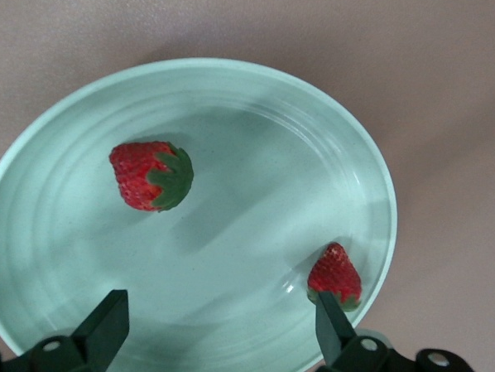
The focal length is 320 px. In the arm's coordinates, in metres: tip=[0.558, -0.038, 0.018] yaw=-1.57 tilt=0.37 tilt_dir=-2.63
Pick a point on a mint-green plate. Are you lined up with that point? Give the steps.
Mint-green plate: pixel (50, 132)
Going straight down, the gripper lands at: (219, 275)
Gap right in the image ≈ -0.063 m
Gap up in the image ≈ 0.090 m
Image right, in the arm's axes = (cos(yaw), sin(yaw)) = (cos(-1.57), sin(-1.57)) = (0.001, -1.000)
Image up, in the arm's axes = (-sin(yaw), cos(yaw)) = (1.000, 0.001)
Move = gap right × image right + gap up × image up = -0.063 × (0.001, -1.000) + 0.090 × (1.000, 0.001) = (0.090, 0.063) m
Goal = tip + move = (0.558, -0.038) + (0.090, 0.063) = (0.648, 0.025) m
Length of the move = √(0.090² + 0.063²) = 0.110 m
Lined up (within 0.02 m)? 0.110 ≥ 0.02, so no
